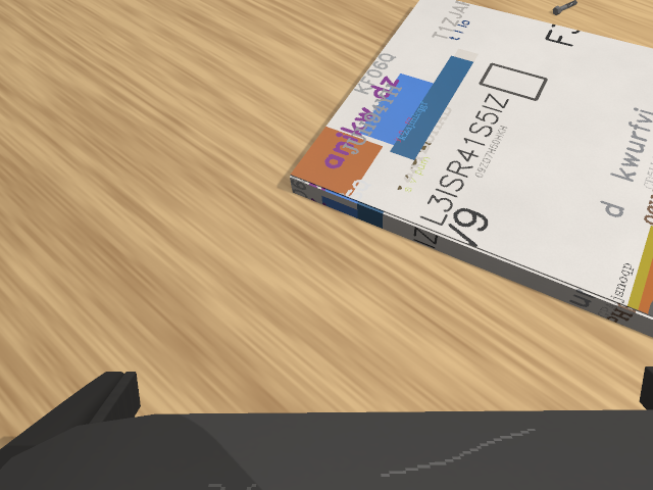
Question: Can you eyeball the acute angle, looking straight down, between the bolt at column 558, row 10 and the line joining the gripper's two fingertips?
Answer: 29 deg.

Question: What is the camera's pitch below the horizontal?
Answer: 57 deg.

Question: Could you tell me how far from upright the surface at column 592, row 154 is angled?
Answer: 90 deg.

